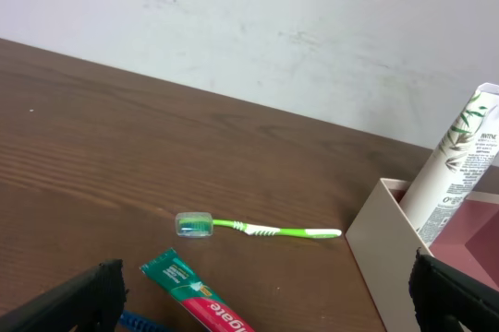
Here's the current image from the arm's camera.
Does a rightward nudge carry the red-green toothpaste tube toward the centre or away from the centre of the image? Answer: toward the centre
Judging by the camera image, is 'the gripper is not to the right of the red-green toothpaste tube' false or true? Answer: false
